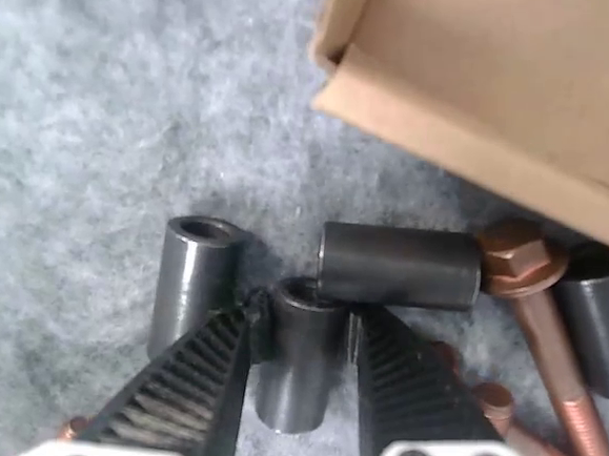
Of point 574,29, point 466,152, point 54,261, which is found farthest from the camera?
point 54,261

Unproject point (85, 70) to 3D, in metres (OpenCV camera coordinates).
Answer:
(-0.049, -0.035, 0.109)

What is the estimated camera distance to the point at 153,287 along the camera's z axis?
0.12 metres

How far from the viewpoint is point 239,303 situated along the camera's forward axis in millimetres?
118

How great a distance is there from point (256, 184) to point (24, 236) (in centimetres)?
6.0

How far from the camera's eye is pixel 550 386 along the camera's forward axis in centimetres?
11.6

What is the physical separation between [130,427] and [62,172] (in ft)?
0.21

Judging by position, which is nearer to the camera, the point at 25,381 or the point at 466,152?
the point at 466,152

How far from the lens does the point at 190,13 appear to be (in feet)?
0.34

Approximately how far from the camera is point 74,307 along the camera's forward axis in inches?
4.91

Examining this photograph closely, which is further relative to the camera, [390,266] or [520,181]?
[390,266]

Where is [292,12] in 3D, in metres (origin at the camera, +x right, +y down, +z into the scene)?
(-0.002, -0.046, 0.102)

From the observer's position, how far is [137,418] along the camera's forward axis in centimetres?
8.4

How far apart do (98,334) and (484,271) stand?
0.10 m

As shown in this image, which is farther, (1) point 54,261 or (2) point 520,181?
(1) point 54,261

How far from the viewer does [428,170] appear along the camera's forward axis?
4.30 inches

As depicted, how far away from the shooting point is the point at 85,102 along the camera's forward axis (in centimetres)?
11.1

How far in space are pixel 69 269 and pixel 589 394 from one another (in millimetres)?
133

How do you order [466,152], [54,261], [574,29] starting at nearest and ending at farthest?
[466,152], [574,29], [54,261]

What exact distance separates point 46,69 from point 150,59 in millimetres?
24

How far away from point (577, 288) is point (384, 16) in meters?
0.07

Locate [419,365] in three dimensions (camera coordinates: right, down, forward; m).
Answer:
(0.023, 0.028, 0.096)

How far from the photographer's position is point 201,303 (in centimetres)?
10.7
